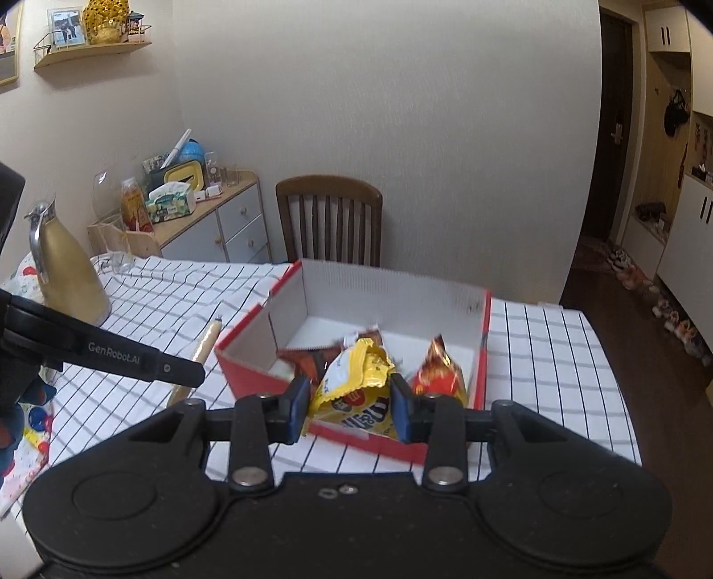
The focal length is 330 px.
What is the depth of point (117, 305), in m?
0.59
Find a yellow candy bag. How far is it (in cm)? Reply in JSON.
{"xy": [352, 394], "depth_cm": 12.1}
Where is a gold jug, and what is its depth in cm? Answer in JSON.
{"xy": [72, 290], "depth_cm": 47.7}
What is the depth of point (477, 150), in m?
0.96
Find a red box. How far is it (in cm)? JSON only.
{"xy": [320, 302], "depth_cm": 51.2}
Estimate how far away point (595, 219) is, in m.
2.25
